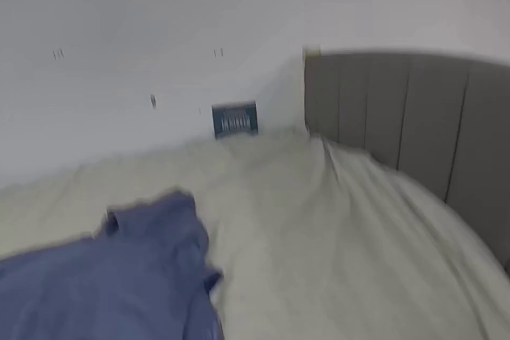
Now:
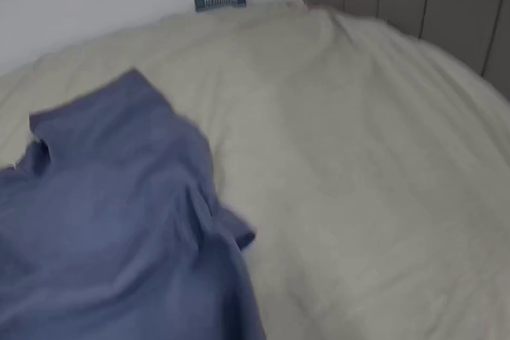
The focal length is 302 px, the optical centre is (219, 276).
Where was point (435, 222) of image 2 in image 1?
out of view
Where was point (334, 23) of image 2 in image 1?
[327, 158]
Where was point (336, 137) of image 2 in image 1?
[309, 284]
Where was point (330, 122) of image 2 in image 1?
[307, 270]
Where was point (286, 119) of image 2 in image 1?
[274, 269]
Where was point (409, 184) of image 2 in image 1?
[362, 318]
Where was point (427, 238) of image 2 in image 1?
out of view
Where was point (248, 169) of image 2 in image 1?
[242, 313]
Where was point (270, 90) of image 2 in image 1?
[265, 240]
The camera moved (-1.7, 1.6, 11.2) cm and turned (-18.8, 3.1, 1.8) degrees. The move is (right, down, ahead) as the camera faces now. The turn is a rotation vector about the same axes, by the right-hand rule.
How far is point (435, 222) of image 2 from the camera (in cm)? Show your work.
Match in image 1: out of view, so can't triangulate
Depth: about 20.4 cm
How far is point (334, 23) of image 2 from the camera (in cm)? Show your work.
Match in image 1: (327, 158)
Lens distortion: too large to triangulate
Depth: about 44.2 cm
